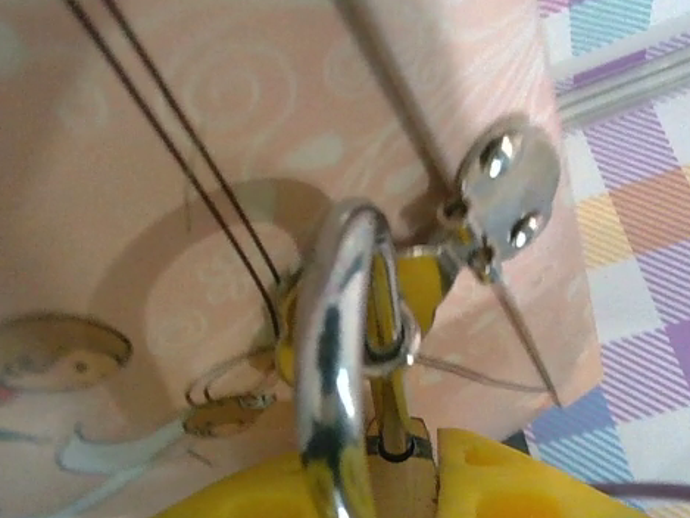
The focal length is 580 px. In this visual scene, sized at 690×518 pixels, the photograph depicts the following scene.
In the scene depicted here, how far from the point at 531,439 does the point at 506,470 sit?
63.6 centimetres

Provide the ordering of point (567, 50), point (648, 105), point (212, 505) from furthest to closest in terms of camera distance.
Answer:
point (648, 105), point (567, 50), point (212, 505)

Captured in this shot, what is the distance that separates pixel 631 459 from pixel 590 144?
1.251 ft

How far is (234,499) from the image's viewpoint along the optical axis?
7.2cm

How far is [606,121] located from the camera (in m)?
0.717

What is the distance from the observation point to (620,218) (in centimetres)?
68.2

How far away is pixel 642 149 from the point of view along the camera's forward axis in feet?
2.270

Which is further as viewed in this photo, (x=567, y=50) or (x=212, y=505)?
(x=567, y=50)

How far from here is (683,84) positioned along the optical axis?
685mm

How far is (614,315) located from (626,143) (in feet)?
0.722

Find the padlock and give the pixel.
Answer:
(400, 484)

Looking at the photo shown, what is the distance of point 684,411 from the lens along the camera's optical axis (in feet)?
1.974

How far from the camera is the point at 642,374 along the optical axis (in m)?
0.628

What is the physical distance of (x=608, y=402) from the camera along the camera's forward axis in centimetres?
63.3

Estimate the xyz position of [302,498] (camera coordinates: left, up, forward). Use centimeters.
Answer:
(0.5, -2.9, 7.0)

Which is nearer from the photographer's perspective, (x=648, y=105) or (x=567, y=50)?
(x=567, y=50)

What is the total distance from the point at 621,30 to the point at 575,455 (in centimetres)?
48.1

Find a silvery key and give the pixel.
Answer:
[509,183]

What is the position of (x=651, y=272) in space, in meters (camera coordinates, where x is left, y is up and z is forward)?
(-0.359, -0.016, 0.652)
